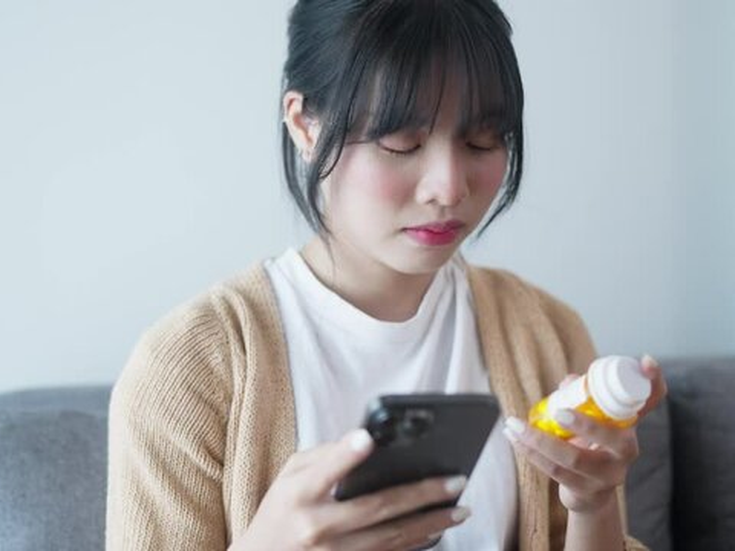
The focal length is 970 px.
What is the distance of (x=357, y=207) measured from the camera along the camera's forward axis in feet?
2.68

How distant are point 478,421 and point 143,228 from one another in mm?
730

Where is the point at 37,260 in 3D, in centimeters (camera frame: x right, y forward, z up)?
(-41, 122, 2)

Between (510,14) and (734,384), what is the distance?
58 centimetres

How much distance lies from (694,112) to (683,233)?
0.18m

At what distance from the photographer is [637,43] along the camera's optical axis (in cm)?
138

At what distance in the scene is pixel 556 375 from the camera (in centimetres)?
98

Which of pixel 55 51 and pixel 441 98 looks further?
pixel 55 51

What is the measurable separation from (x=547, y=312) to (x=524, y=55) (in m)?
0.46

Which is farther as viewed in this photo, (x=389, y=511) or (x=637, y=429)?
(x=637, y=429)

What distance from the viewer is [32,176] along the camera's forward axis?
3.95ft

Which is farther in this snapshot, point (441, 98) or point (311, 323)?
point (311, 323)

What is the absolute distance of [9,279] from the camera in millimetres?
1213

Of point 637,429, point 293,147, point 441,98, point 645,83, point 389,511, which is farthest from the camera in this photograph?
point 645,83

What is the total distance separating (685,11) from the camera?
139cm

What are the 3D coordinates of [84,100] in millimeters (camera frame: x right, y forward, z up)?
(-346, 1207, 215)

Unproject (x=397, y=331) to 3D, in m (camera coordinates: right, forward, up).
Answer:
(0.03, 0.92, -0.05)

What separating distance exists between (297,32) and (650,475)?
0.69 meters

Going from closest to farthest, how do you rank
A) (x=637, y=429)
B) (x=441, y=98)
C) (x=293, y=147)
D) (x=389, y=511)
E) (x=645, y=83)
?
(x=389, y=511) < (x=441, y=98) < (x=293, y=147) < (x=637, y=429) < (x=645, y=83)

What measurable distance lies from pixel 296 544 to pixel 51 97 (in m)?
0.75

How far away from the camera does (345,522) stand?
0.64m

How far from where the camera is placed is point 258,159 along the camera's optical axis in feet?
4.12

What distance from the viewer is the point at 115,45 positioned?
1.21 meters
